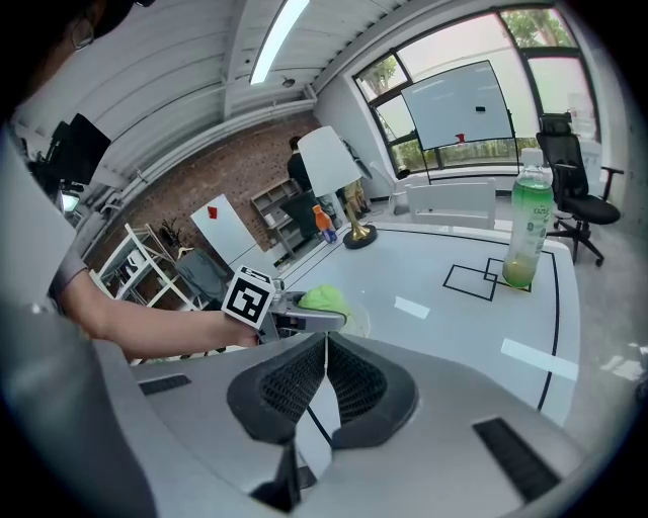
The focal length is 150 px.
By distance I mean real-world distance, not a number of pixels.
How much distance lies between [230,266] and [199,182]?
5.246ft

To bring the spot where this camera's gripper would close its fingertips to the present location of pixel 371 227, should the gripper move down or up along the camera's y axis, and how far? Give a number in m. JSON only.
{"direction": "up", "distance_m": 0.173}

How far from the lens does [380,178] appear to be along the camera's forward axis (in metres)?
2.896

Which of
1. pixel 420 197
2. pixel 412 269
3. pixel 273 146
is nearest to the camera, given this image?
pixel 412 269

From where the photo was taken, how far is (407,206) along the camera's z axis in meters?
1.282

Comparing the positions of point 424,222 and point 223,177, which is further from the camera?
point 223,177

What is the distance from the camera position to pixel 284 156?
2.704 m

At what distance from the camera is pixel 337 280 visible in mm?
438

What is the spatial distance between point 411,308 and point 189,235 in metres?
3.113

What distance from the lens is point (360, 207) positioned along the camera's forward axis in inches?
115.39

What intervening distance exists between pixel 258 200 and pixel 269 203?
214 millimetres

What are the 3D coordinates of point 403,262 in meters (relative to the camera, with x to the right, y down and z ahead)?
(0.202, 0.008, 0.368)

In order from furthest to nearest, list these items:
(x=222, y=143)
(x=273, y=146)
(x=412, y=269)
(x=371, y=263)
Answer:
(x=273, y=146)
(x=222, y=143)
(x=371, y=263)
(x=412, y=269)

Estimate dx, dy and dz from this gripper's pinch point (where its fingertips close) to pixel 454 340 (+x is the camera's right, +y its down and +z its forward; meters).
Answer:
(0.207, 0.073, 0.072)

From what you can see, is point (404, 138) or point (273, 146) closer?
point (404, 138)

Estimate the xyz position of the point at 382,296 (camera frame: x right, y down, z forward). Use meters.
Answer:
(0.126, 0.083, 0.320)

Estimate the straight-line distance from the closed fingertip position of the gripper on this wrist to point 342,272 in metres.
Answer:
0.357

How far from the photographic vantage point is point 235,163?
7.423 ft

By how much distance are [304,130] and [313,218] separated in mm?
2417

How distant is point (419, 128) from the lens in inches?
58.88

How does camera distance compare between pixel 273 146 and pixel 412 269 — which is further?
pixel 273 146

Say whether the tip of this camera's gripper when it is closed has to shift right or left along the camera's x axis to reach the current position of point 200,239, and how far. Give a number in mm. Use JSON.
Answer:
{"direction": "left", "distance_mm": 2138}

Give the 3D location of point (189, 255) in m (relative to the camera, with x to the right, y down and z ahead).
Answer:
(-1.915, -0.054, 1.757)

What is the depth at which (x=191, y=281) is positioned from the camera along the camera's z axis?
1.752 meters

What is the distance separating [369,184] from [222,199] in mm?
2926

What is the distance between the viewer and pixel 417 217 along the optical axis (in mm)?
648

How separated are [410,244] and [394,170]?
3.202 m
